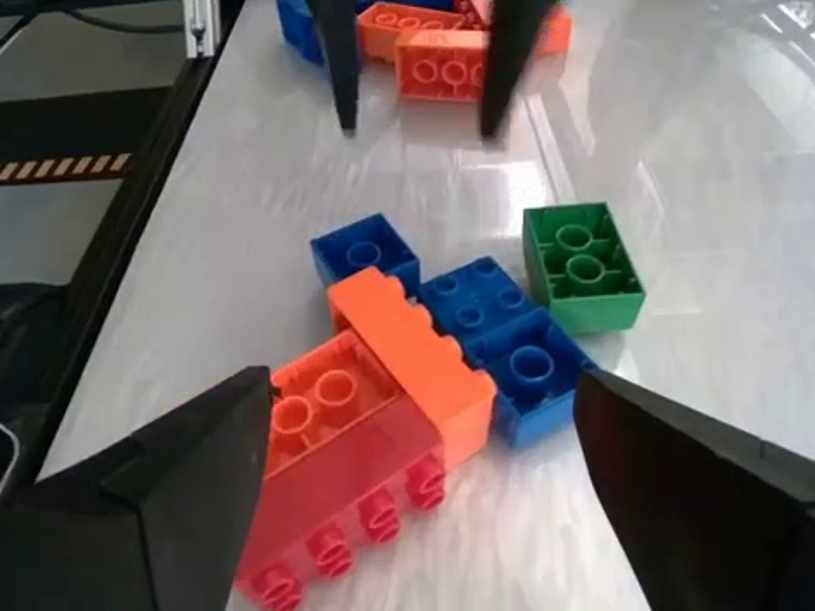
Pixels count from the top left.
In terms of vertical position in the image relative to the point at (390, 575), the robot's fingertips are further up.
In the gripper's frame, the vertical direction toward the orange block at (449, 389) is down.
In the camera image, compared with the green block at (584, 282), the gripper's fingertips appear lower.
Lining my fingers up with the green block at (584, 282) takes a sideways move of 0.063 m to the right.
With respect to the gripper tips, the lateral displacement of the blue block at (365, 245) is 0.013 m to the left.
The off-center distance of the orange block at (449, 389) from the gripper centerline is 0.012 m to the right.
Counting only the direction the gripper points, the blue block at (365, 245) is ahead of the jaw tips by 0.111 m.
